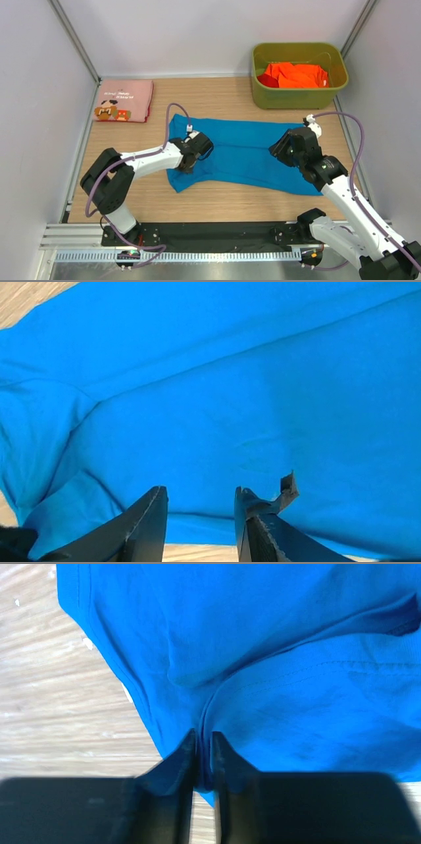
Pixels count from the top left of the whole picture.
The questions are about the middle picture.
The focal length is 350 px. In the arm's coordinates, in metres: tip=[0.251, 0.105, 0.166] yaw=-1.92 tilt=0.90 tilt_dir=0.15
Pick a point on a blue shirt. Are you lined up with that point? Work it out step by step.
Blue shirt: pixel (258, 375)
Spot straight below the gripper: (300, 459)
Offset right in the image ≈ -0.036 m
Offset up in the image ≈ 0.067 m
Image right, in the arm's axes = (cos(yaw), sin(yaw)) = (cos(-1.92), sin(-1.92)) = (-0.342, -0.940)
Image up, in the arm's axes = (-sin(yaw), cos(yaw)) = (0.940, -0.342)
Move = offset right · image right + offset up · image up = -0.036 · (-0.342, -0.940) + 0.067 · (0.940, -0.342) = (0.075, 0.011) m
Target = tip + move = (0.251, 0.105) + (0.075, 0.011) = (0.326, 0.116) m
Length of the move = √(0.075² + 0.011²) = 0.076 m
Lined up (within 0.02 m)? 0.076 ≥ 0.02, so no
